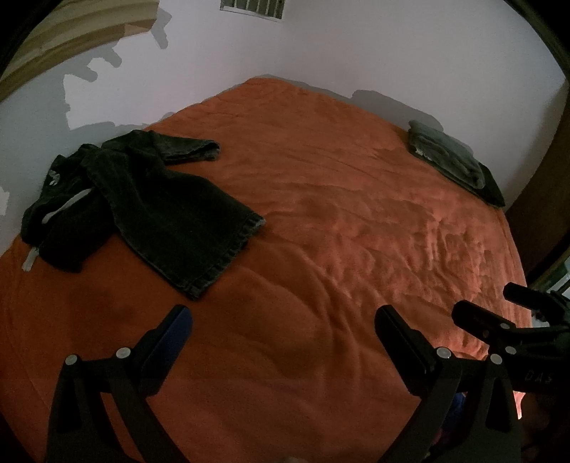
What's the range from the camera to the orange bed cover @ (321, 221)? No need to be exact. ~47 cm
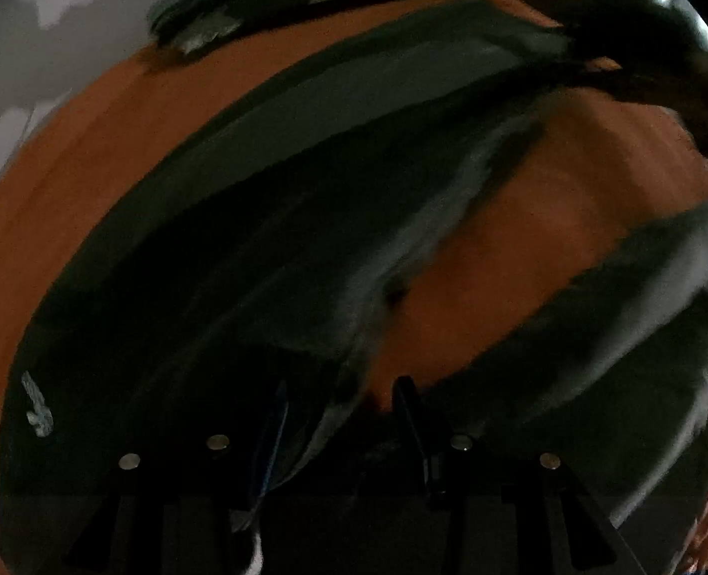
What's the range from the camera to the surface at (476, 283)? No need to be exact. ~21 cm
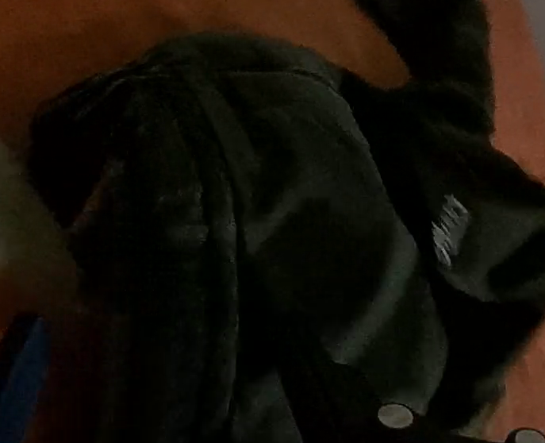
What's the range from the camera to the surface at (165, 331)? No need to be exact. ~12 cm
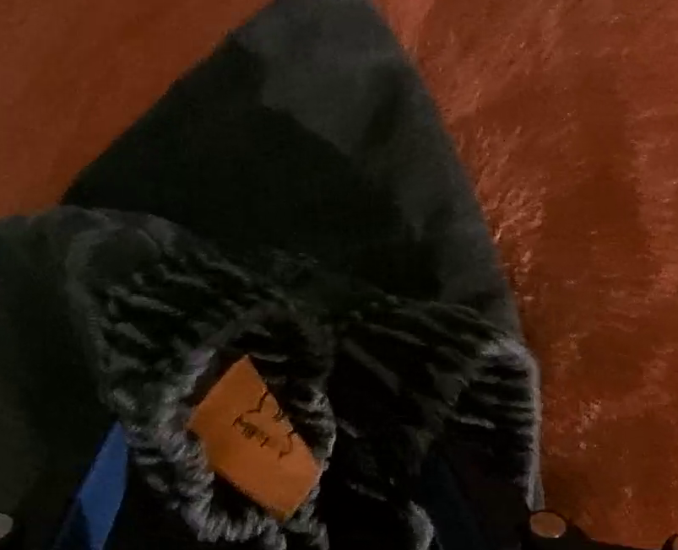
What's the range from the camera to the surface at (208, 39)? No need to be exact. ~20 cm
